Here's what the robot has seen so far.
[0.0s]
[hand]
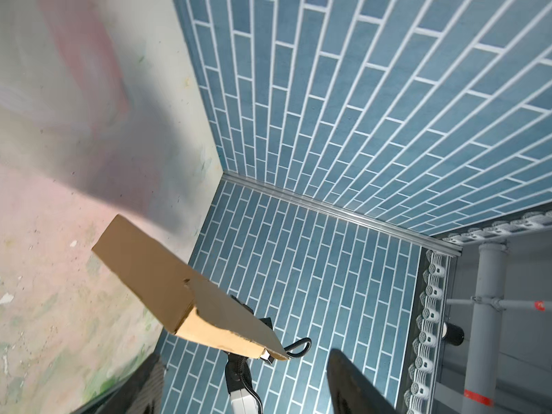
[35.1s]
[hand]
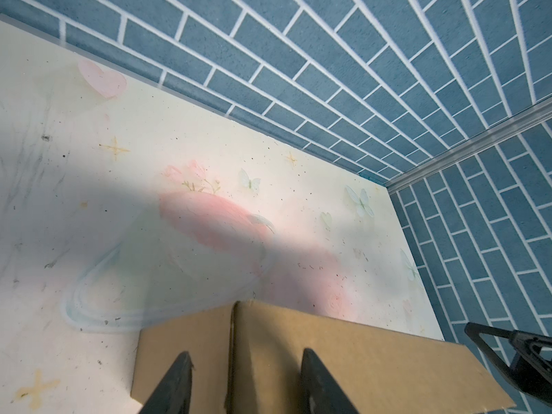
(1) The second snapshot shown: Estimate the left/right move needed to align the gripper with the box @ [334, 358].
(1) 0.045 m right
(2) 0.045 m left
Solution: 1
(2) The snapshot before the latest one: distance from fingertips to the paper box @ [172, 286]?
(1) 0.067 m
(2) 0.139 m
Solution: 2
